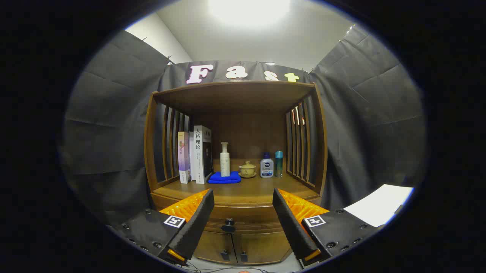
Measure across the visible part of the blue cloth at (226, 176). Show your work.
Physical size ~ 12.5 cm
Endpoints: (209, 178), (240, 176)
Apparent size = sqrt((240 - 209)**2 + (178 - 176)**2) = 31 px
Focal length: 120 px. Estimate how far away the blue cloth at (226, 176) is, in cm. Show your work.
Depth = focal length * physical size / apparent size = 120 * 12.5 / 31 = 48.4 cm
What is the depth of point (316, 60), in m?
1.29
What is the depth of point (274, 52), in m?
1.34
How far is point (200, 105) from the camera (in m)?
0.49
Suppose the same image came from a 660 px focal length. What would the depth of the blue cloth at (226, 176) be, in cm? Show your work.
Depth = focal length * physical size / apparent size = 660 * 12.5 / 31 = 266.1 cm
